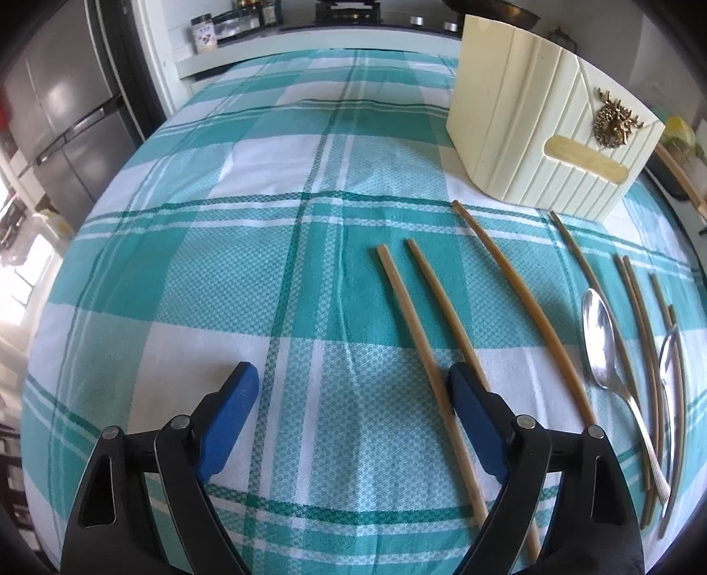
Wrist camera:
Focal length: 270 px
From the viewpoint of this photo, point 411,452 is 98 millimeters away.
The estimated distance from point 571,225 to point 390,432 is 203 millimeters.
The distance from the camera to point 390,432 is 103 millimeters.
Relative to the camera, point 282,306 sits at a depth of 131 millimeters.
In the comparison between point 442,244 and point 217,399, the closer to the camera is point 217,399.
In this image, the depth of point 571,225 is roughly 161 millimeters.
